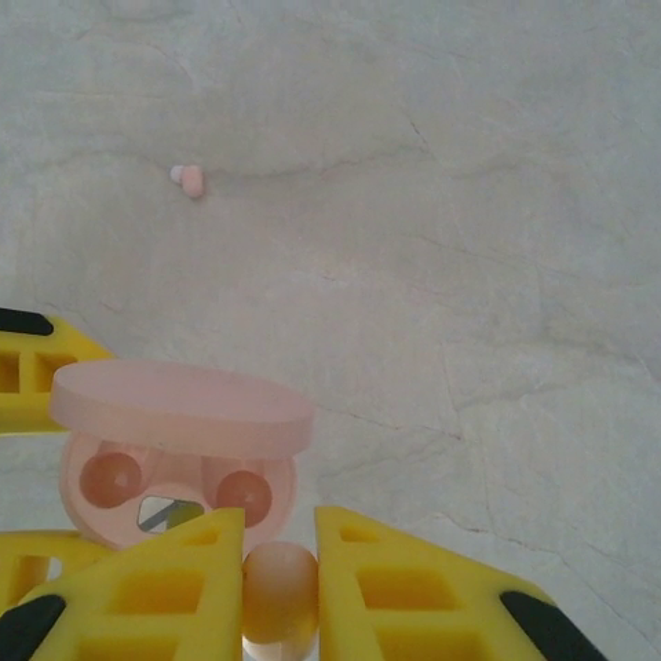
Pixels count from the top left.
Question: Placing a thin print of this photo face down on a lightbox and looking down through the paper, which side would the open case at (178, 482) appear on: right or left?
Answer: right

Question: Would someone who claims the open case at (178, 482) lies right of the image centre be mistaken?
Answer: yes

